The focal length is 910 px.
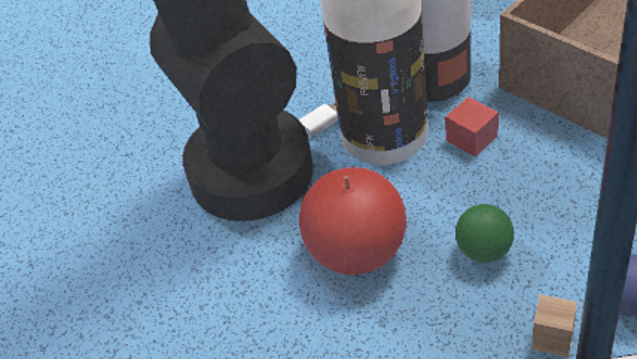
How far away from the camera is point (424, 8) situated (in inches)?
25.93

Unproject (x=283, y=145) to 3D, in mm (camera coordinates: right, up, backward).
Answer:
(-26, 26, -673)

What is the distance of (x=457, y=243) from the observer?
0.612 m

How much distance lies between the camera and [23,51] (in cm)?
84.8

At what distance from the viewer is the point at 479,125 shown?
2.208 feet

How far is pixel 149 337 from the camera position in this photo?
24.28 inches

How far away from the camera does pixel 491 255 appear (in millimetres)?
599

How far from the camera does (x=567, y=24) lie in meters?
0.771

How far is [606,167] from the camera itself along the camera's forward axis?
1.306 ft

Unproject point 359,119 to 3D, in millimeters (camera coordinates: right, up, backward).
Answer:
(30, 44, -665)

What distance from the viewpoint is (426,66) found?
0.700m
